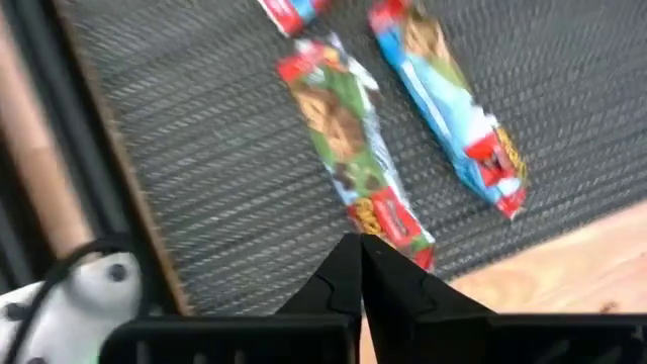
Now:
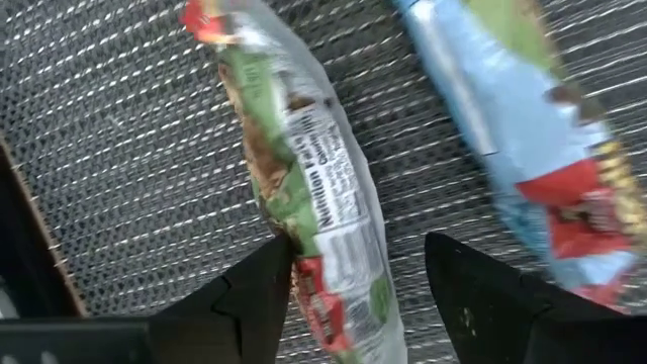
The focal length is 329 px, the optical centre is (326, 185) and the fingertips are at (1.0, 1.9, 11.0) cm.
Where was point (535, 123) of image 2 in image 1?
[467, 117]
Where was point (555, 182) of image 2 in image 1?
[479, 144]
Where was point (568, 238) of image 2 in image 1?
[490, 174]
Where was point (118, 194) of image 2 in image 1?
[215, 185]
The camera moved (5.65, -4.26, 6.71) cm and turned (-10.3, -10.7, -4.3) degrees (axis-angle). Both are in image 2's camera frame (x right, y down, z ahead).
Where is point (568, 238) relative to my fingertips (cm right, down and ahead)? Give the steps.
Match in image 1: (490, 174)
Lens distortion: small
Corrected for the turn = (490, 174) rotated by (10.3, 10.7, 4.3) degrees = (583, 125)
Parallax in y = 125 - 238 = -113 px
Pixels from centre = 125 - 185 = -60 px
Depth = (focal length × move down - pixels from centre × move ahead) / parallax = (329 × (-4.26) - (-60) × 6.71) / (-113) = (-1401.54 - (-402.6)) / (-113) = -998.94 / (-113) = 8.8 cm
Right of the camera = (x - centre x) × depth / focal length = (568 - 326) × 8.8 / 329 = 6.5 cm
Down from the camera = (y - centre y) × depth / focal length = (238 - 185) × 8.8 / 329 = 1.4 cm
From the fingertips = (right, down, depth) - fingertips = (6.5, 1.4, 8.8) - (1.0, 1.9, 11.0) = (5.5, -0.5, -2.2) cm
Is that point where the fingertips would close? no
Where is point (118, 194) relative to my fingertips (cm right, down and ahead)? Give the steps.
Match in image 1: (215, 185)
Lens distortion: small
Corrected for the turn = (215, 185) rotated by (10.3, 10.7, 4.3) degrees = (281, 120)
Parallax in x = 281 - 118 = 163 px
Pixels from centre = 281 - 326 = -45 px
Depth = (focal length × move right - pixels from centre × move ahead) / parallax = (329 × 5.65 - (-45) × 6.71) / 163 = (1858.85 - (-301.95)) / 163 = 2160.8 / 163 = 13.3 cm
Right of the camera = (x - centre x) × depth / focal length = (118 - 326) × 13.3 / 329 = -8.4 cm
Down from the camera = (y - centre y) × depth / focal length = (194 - 185) × 13.3 / 329 = 0.4 cm
From the fingertips = (right, down, depth) - fingertips = (-8.4, 0.4, 13.3) - (1.0, 1.9, 11.0) = (-9.4, -1.5, 2.3) cm
Is that point where the fingertips would close? no
